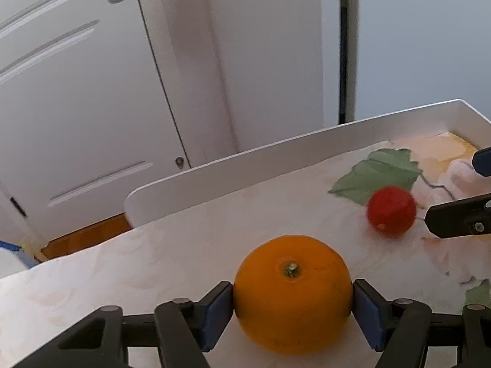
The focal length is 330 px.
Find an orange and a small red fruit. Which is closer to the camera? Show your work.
Orange: pixel (292, 294), depth ≈ 13.2 cm
Small red fruit: pixel (391, 211), depth ≈ 19.2 cm
Depths: 13.2 < 19.2
Closer: orange
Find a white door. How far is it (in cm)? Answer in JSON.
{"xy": [56, 63], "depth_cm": 74.4}
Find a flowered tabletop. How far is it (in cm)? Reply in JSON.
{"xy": [122, 261], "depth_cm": 20.1}
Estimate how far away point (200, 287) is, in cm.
18.9
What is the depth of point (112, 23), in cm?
74.8
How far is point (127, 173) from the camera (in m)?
1.149
